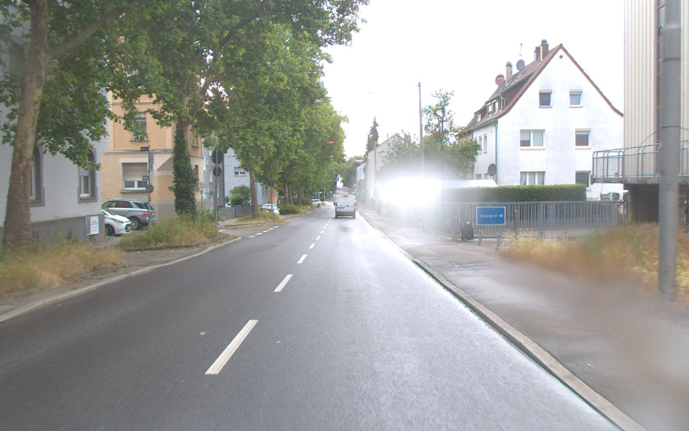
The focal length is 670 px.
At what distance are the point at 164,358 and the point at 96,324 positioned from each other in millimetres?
2397

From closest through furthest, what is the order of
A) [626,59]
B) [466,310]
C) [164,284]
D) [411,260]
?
[466,310], [164,284], [411,260], [626,59]

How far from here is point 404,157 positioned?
53944 mm

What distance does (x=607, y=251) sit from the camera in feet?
38.8

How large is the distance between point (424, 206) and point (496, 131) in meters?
13.4

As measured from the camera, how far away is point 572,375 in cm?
622

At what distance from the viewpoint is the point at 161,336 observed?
810 centimetres

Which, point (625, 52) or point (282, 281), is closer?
point (282, 281)

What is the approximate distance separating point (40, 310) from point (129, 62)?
11.5m

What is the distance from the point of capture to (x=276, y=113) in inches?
1845

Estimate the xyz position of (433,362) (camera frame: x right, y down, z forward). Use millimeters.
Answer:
(893, 1414, 6752)

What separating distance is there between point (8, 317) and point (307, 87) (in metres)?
42.0

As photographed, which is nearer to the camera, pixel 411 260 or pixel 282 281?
pixel 282 281

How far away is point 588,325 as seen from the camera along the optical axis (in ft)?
26.7

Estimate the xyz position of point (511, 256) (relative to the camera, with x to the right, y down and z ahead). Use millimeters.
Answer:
(4201, 990, 16734)

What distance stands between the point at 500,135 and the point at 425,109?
5663 millimetres

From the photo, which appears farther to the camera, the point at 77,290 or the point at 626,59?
the point at 626,59

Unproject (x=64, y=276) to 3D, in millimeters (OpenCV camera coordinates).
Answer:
(-5072, 1043, 12324)

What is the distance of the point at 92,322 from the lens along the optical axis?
9.06 metres

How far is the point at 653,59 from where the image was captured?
987 inches

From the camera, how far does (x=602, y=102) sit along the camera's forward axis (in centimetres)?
4677

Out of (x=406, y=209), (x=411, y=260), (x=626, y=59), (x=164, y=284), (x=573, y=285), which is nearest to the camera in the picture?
(x=573, y=285)

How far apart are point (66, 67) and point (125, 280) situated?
5.31m
